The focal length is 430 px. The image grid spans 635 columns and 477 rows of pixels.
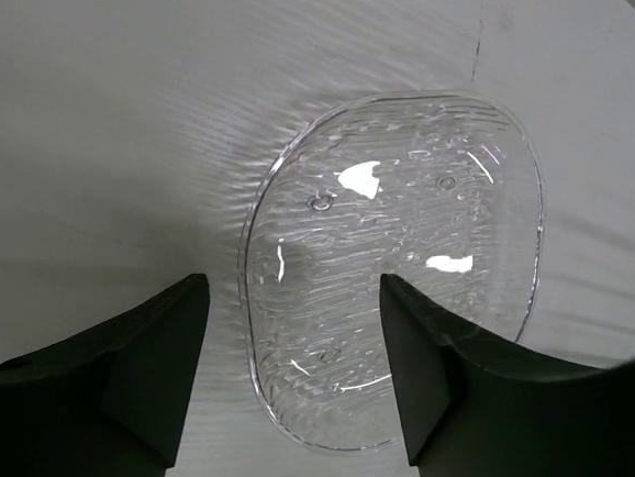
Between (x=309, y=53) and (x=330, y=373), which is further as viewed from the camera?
(x=330, y=373)

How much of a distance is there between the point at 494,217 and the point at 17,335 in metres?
0.202

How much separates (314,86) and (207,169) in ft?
0.161

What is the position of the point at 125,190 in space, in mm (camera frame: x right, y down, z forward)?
(-60, -15, 132)

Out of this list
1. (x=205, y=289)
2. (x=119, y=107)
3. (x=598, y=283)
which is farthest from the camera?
(x=598, y=283)

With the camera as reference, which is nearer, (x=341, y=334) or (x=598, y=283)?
(x=341, y=334)

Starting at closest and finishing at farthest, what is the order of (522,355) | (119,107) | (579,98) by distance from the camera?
(522,355) → (119,107) → (579,98)

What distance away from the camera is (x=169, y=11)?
12.7cm

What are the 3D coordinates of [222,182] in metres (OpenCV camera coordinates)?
(-0.033, -0.019, 0.146)

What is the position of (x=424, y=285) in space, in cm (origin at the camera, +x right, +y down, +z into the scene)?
(4.9, 2.2, 20.0)

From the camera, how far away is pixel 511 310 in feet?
0.772

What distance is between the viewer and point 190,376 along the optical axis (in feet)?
0.425

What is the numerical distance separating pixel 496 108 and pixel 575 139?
0.063m

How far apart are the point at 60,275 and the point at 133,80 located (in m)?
0.063

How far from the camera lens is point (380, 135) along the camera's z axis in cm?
17.1

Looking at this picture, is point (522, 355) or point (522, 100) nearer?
point (522, 355)

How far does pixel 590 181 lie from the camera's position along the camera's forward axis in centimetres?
24.3

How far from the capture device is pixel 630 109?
0.245 m

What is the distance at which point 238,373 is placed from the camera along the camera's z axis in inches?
6.52

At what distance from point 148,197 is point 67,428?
8.5cm

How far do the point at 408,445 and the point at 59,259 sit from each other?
11.3cm

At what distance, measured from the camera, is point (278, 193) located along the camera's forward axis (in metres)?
0.157

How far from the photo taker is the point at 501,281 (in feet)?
0.741
